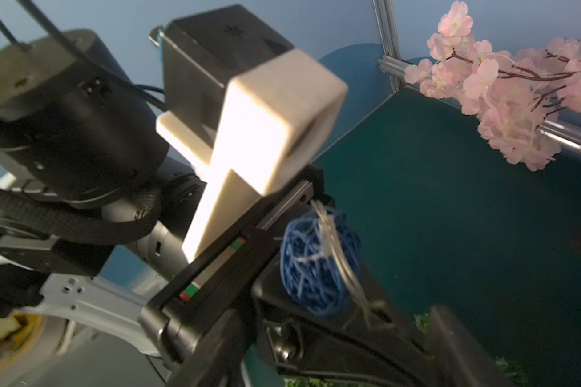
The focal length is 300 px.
Could you tell me how far to the left or right the blue ball is from the fingers? In m, please. Round it.

0.01 m to the left

How far ahead of the fingertips, in the direction they point, is the blue ball? In m, please. Round it.

0.02 m

